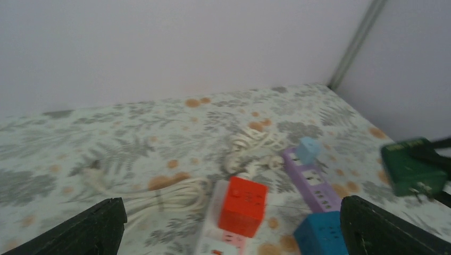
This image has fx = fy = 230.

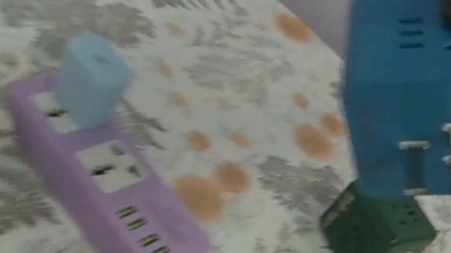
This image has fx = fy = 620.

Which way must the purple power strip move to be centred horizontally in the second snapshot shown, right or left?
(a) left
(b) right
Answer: b
